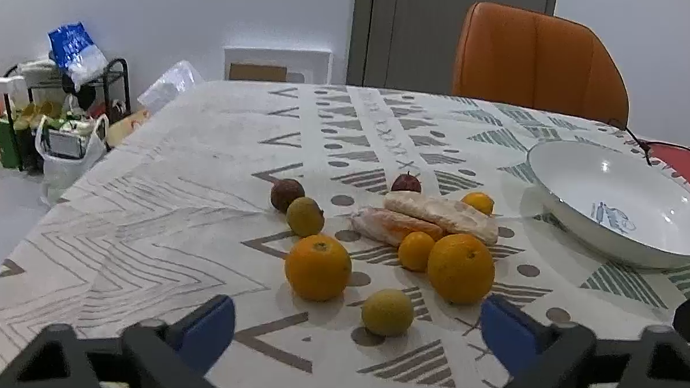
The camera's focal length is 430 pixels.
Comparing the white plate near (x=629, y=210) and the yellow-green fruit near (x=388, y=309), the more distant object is the white plate.
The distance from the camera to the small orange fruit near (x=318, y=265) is 240 millimeters.
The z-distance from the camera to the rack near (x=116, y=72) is 1650 millimeters.
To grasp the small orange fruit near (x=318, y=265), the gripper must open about 38 millimeters.
